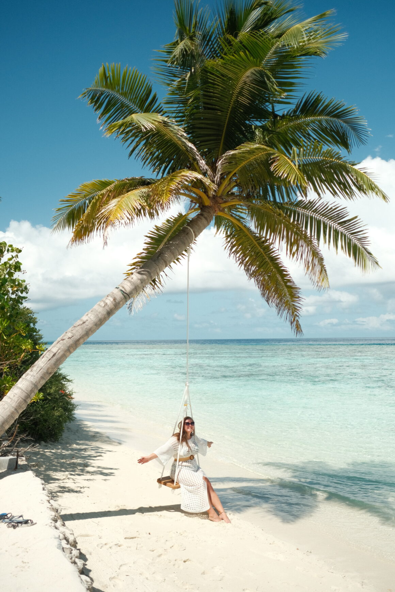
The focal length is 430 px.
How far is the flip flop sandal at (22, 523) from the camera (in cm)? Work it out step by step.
Endpoints: (6, 526), (33, 521)
Real span ~ 20.9 cm
Apparent span = sqrt((33 - 6)**2 + (526 - 521)**2) = 27 px
Depth = focal length * real span / apparent span = 430 * 20.9 / 27 = 332.9 cm
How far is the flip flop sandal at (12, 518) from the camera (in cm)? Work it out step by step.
Endpoints: (0, 518), (24, 519)
Real span ~ 19.0 cm
Apparent span = sqrt((24 - 0)**2 + (519 - 518)**2) = 24 px
Depth = focal length * real span / apparent span = 430 * 19.0 / 24 = 340.4 cm
